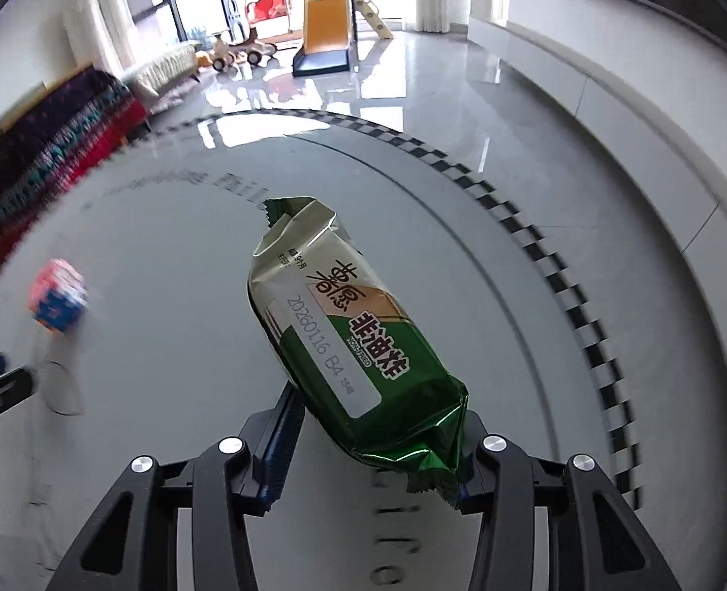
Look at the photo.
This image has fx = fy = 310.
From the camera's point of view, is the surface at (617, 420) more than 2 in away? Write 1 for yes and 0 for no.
1
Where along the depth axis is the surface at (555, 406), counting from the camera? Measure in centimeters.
~11.5 cm
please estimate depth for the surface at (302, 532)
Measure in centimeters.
~9.5 cm
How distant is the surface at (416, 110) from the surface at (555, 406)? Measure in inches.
~52.2 in
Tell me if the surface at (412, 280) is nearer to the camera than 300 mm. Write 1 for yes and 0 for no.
1
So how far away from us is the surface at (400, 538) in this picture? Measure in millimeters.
~92 mm
